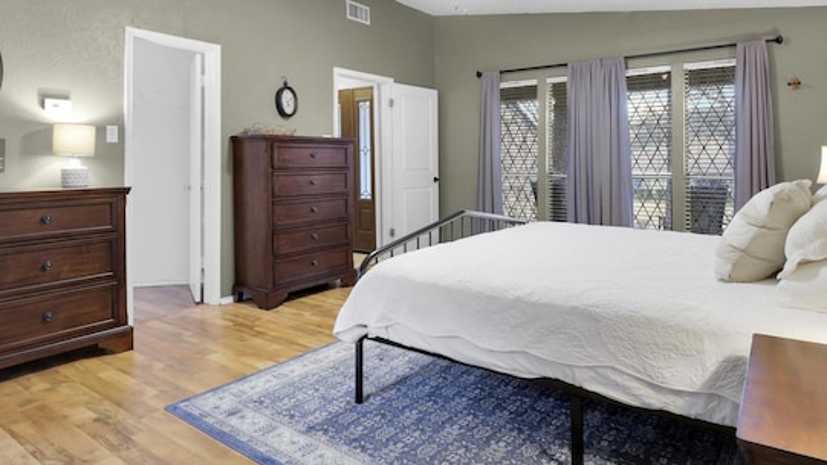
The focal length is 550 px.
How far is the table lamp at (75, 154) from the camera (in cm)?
320.9
